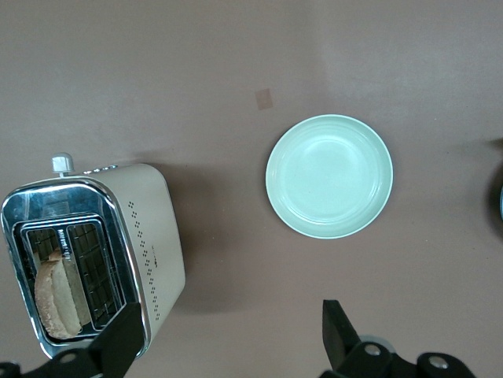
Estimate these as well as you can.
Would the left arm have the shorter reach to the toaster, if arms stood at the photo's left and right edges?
yes

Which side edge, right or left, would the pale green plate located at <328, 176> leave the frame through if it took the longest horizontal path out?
left

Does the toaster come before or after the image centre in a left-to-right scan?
before

